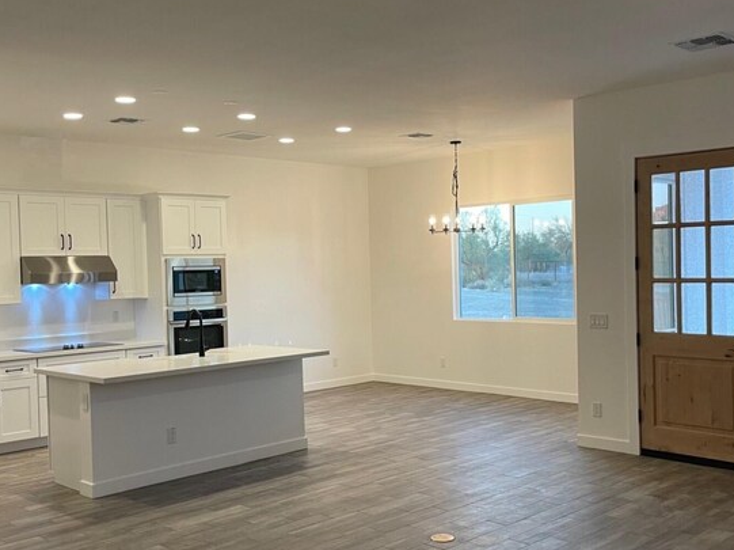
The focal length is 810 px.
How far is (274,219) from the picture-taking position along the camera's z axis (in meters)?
9.88

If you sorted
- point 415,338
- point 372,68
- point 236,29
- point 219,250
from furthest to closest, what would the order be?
point 415,338 → point 219,250 → point 372,68 → point 236,29

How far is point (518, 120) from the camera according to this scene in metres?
7.55

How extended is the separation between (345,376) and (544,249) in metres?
3.18

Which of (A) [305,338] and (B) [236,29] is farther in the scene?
(A) [305,338]

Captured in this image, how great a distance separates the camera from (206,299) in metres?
8.64

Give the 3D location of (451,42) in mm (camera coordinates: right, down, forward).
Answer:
(506, -1396, 4879)

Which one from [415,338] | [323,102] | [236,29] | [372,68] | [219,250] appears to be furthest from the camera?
[415,338]

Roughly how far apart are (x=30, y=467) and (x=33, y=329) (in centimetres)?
172

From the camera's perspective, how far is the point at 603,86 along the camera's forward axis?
6245mm

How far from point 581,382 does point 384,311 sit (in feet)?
14.4

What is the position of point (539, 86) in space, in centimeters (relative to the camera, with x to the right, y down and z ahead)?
(131, -143, 614)

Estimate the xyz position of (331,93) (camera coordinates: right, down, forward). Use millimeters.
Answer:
(-269, -1387, 6173)

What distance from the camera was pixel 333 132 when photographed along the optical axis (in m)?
7.97

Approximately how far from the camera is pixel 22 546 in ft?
15.1

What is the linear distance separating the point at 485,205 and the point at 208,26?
5753mm

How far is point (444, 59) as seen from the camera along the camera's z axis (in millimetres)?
5262

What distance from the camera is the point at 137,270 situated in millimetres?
8375

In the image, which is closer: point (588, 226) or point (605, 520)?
point (605, 520)

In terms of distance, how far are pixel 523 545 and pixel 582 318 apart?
2.75 meters

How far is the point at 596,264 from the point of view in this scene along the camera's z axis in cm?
664

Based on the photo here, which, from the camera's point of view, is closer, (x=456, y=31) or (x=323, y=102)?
(x=456, y=31)

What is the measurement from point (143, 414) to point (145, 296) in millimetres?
2777
